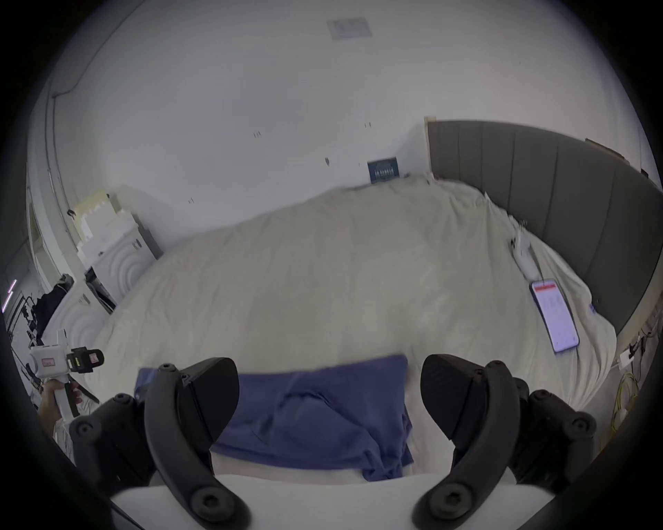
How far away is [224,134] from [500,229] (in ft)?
4.45

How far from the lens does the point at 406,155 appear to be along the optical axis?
0.98 m

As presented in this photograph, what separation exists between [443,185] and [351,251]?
530mm

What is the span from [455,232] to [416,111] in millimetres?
876

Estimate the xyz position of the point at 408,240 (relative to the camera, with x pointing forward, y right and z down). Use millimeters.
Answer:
(492, 202, -67)

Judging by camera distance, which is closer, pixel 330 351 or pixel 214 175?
pixel 330 351

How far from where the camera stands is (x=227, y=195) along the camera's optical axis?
1.10m

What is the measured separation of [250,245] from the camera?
2.462 feet

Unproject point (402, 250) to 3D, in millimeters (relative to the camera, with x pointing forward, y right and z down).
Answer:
(470, 175, -38)

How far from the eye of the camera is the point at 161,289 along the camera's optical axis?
0.69 meters

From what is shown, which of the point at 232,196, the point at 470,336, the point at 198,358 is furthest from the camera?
the point at 232,196

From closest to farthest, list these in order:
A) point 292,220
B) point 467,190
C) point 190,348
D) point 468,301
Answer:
1. point 468,301
2. point 190,348
3. point 467,190
4. point 292,220

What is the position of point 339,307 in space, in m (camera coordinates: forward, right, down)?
(0.394, 0.015, 0.087)

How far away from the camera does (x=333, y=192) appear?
109.0 centimetres

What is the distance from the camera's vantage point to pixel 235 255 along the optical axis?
2.338 feet

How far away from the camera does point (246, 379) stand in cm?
30.6

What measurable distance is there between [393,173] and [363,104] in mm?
441

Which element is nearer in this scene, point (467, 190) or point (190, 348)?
point (190, 348)

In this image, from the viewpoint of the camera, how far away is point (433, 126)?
734mm

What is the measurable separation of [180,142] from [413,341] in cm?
154.3

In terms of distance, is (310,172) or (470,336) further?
(310,172)

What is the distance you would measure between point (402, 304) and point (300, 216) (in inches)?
24.99

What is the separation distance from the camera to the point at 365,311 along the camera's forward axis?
37.1 cm
